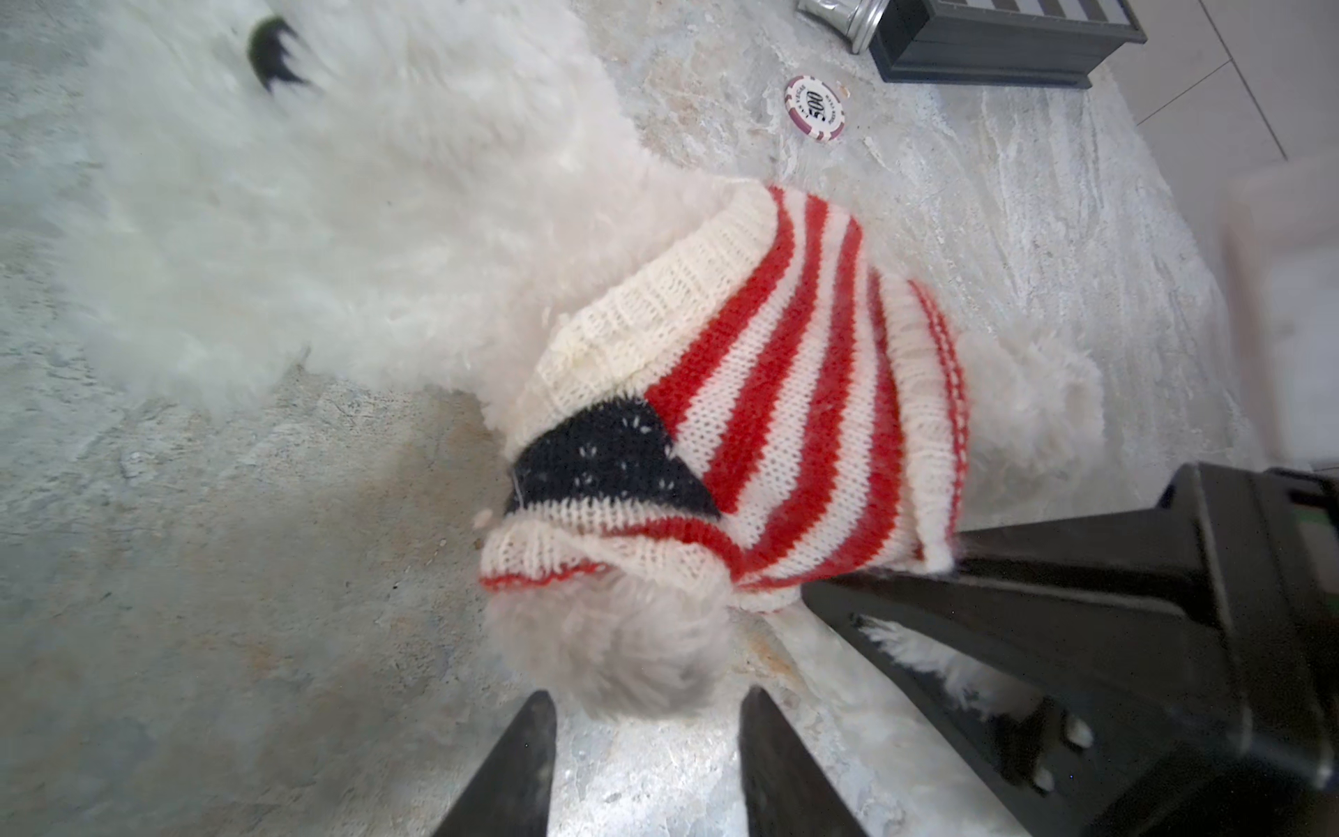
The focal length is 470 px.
<question>Judging by the image, how wide do you think the sweater at (x=736, y=416) is?</question>
<answer>About 105 mm, judging by the image.</answer>
<question>Quick one: depth of the poker chip at (x=816, y=111)?</question>
<answer>Around 275 mm.</answer>
<question>At what distance from the camera does the sweater at (x=736, y=416) appear?</question>
<answer>Its depth is about 104 mm.</answer>
